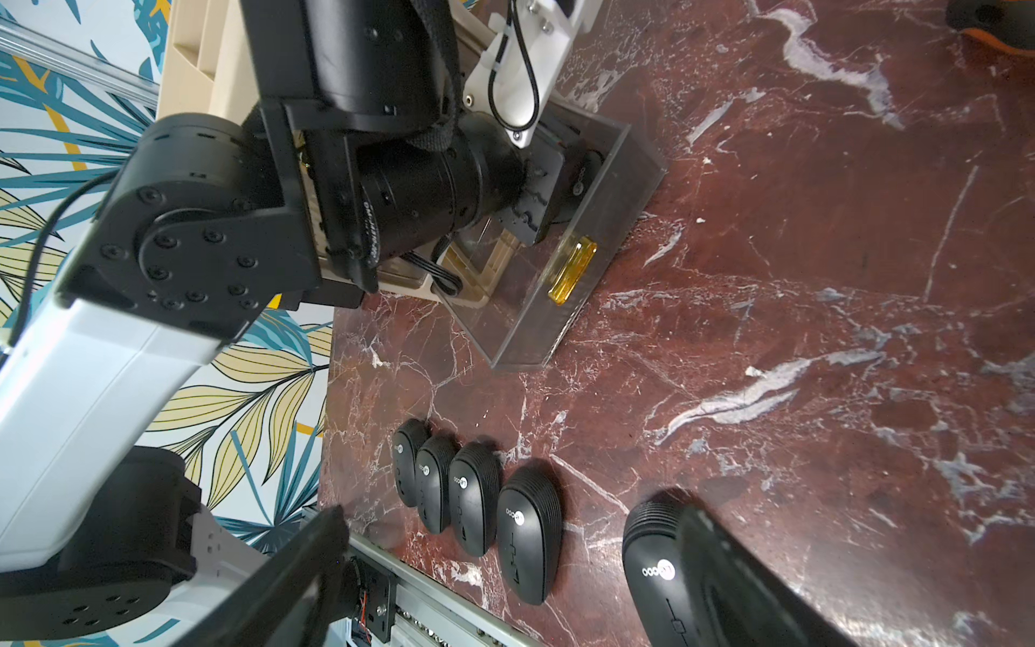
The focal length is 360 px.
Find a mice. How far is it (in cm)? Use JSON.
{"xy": [411, 434], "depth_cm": 44.5}
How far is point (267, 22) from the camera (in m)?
0.119
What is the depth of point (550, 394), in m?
0.330
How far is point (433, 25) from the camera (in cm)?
13.5
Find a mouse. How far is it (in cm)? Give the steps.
Location: (530, 524)
Edge pixels: (497, 535), (562, 535)
Span in pixels = 562 − 497 = 65 px
Physical span ≈ 5.7 cm
Depth = focal length × physical span ÷ span in pixels = 360 × 5.7 ÷ 65 = 31.6 cm
